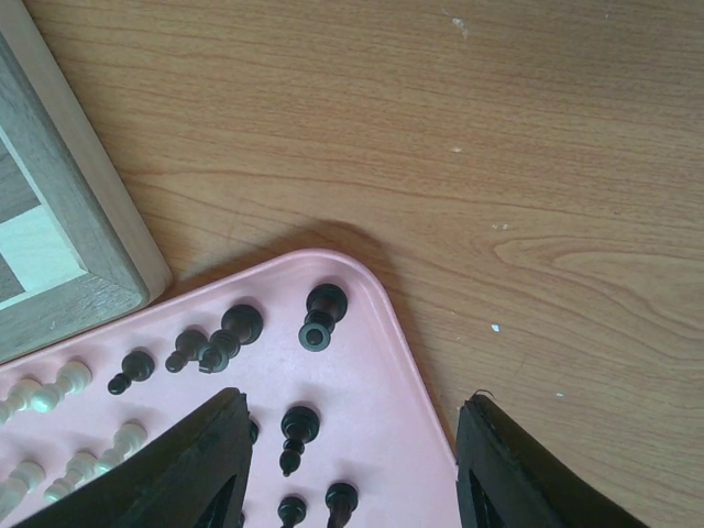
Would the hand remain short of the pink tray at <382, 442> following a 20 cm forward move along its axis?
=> No
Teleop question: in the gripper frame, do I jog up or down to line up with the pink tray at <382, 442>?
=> Down
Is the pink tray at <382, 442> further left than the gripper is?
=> No
